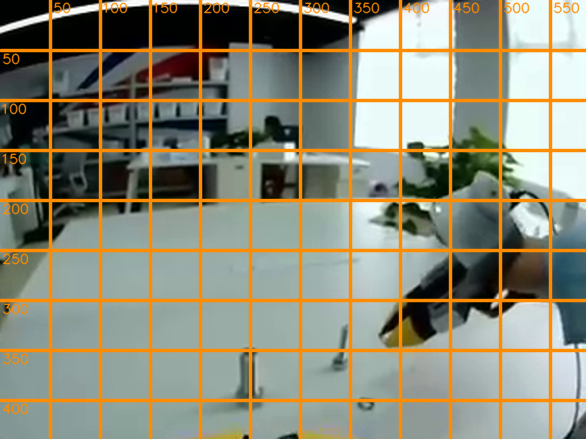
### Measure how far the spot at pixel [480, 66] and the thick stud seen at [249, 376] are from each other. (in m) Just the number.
3.21

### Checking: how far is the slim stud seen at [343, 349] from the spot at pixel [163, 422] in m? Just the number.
0.23

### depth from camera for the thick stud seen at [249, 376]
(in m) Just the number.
0.32

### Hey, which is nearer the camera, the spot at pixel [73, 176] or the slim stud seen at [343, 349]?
slim stud seen at [343, 349]

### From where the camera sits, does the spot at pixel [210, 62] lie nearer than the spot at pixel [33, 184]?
no

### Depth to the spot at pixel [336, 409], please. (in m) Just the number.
0.33

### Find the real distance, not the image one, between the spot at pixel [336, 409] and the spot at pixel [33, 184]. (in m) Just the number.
3.95

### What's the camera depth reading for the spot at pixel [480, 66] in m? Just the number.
2.52

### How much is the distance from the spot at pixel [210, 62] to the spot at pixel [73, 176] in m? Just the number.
2.71

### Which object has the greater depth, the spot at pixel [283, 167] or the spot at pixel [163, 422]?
spot at pixel [283, 167]

